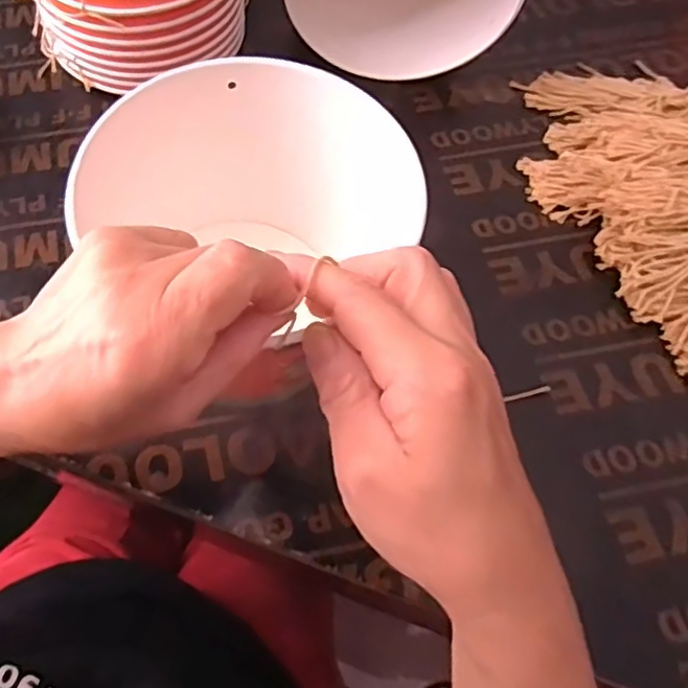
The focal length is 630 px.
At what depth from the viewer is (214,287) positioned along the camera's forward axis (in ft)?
0.64

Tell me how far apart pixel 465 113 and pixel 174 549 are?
0.48 meters

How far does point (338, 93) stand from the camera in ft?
1.17

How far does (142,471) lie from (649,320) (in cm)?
32.8

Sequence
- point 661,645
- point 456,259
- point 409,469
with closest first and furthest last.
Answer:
1. point 409,469
2. point 661,645
3. point 456,259

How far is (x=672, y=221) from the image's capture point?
44.8 cm

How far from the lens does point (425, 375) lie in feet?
0.71

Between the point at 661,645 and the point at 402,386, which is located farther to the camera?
the point at 661,645

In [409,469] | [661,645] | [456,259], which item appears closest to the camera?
[409,469]

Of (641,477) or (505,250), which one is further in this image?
(505,250)

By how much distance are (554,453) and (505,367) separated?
55mm

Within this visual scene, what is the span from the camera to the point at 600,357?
1.434ft

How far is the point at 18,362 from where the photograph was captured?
21.3 centimetres

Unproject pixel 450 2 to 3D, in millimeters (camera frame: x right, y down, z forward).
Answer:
(83, -286, 524)

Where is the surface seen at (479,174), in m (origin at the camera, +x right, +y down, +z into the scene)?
(0.094, -0.129, 0.484)

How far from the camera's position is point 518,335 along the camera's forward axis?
1.420 ft

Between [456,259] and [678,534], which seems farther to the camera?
[456,259]

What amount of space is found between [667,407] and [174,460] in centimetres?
29.5

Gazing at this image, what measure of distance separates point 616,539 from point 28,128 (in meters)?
0.47

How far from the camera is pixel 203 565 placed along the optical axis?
1.978 feet

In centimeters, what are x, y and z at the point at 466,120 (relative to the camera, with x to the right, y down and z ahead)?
(9.0, -17.7, 50.5)

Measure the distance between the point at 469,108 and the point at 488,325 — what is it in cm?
19.1

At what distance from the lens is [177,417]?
223mm
